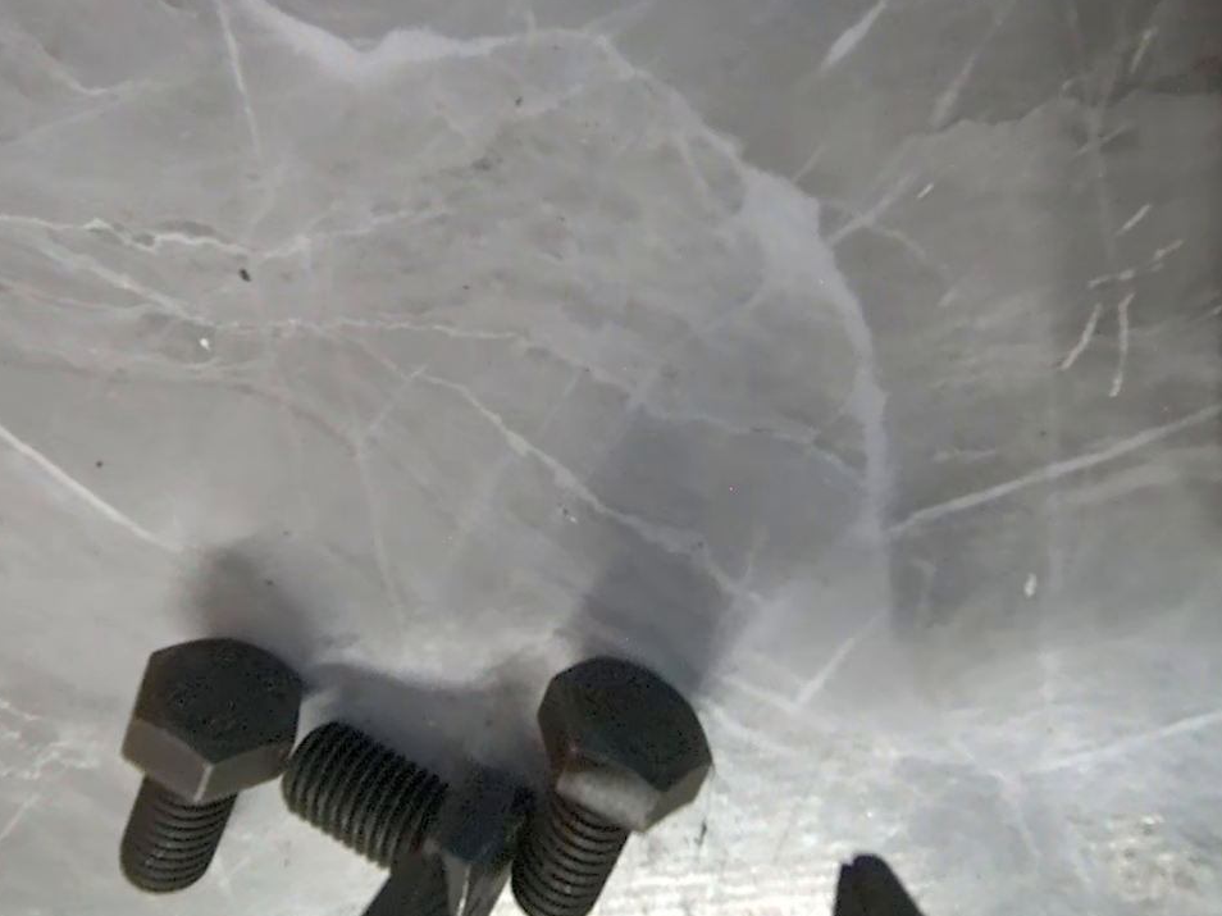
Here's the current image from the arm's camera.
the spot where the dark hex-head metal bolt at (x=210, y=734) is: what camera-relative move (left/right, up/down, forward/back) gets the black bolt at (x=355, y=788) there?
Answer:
left 1.8 cm; up 0.9 cm; back 0.6 cm
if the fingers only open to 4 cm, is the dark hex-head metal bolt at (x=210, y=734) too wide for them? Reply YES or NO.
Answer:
NO
